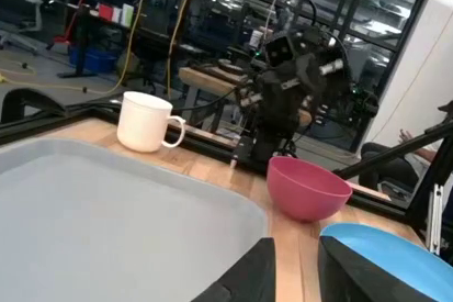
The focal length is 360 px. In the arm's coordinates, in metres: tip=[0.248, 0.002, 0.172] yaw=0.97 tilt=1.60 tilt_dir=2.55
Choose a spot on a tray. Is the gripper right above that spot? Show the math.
Tray: pixel (69, 232)
Where the gripper would land: below the image
Error right in the image ≈ -0.185 m
Error up in the image ≈ 0.268 m
Image right, in the arm's axes = (cos(yaw), sin(yaw)) = (cos(0.97), sin(0.97)) = (0.565, 0.825)
Image up, in the arm's axes = (-sin(yaw), cos(yaw)) = (-0.825, 0.565)
Move = error right × image right + error up × image up = -0.185 × (0.565, 0.825) + 0.268 × (-0.825, 0.565) = (-0.326, -0.001) m
New position = tip + move = (0.248, 0.002) + (-0.326, -0.001) = (-0.078, 0.001) m
Length of the move = √((-0.326)² + (-0.001)²) = 0.326 m
Lined up (within 0.02 m)? 0.326 ≥ 0.02, so no
